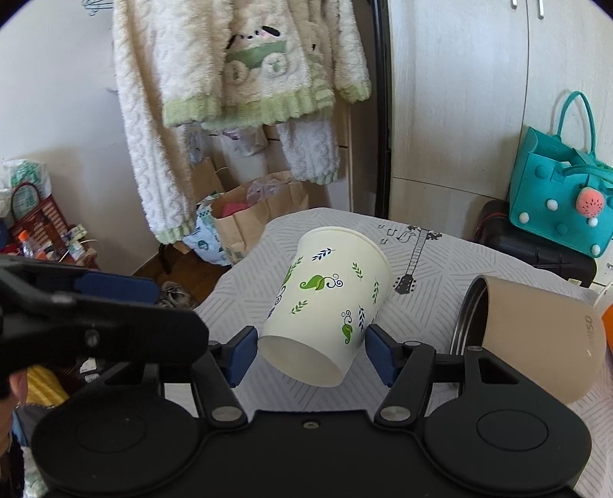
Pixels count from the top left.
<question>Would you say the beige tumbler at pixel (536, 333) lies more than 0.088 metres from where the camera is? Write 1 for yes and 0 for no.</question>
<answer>1</answer>
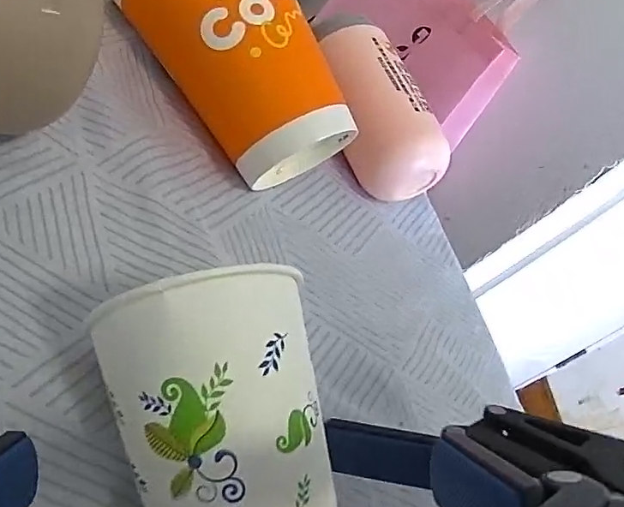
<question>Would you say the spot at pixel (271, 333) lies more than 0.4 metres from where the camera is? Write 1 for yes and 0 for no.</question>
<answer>0</answer>
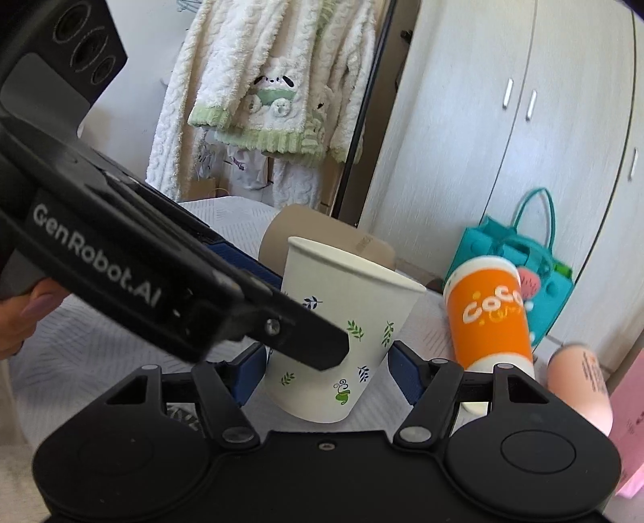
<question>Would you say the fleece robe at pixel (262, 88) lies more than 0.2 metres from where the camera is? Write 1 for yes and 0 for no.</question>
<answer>1</answer>
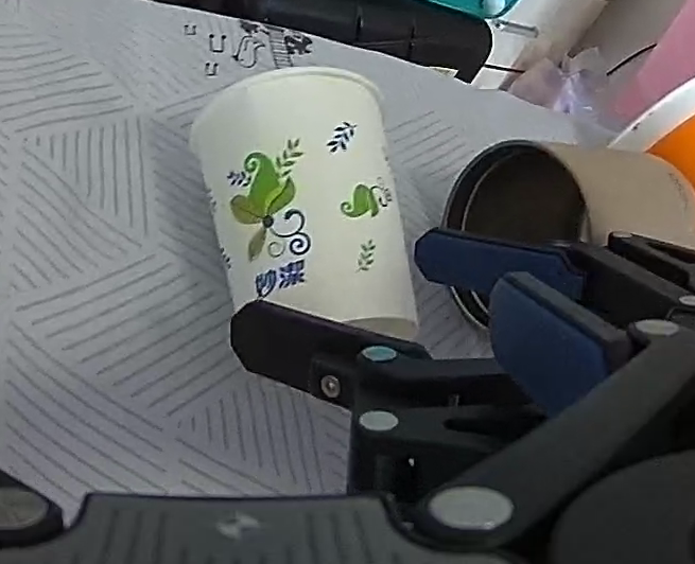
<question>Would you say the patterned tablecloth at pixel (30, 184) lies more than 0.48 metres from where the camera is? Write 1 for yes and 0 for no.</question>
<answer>0</answer>
